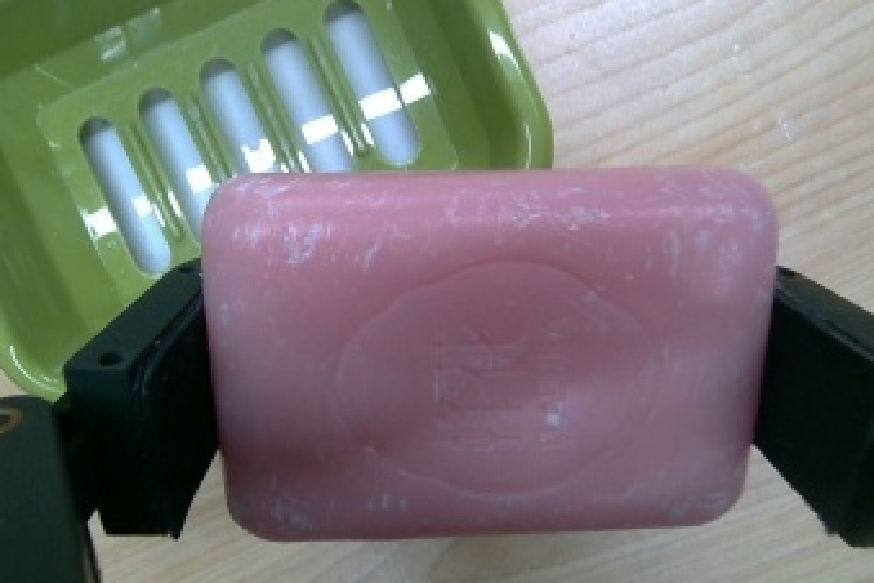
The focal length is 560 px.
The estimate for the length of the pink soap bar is 7.0 centimetres.
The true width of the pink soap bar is 4.7 centimetres.
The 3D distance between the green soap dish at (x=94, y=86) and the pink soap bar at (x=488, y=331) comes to 12.9 centimetres.
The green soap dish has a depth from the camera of 14.1 centimetres.
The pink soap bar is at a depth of 6.7 centimetres.
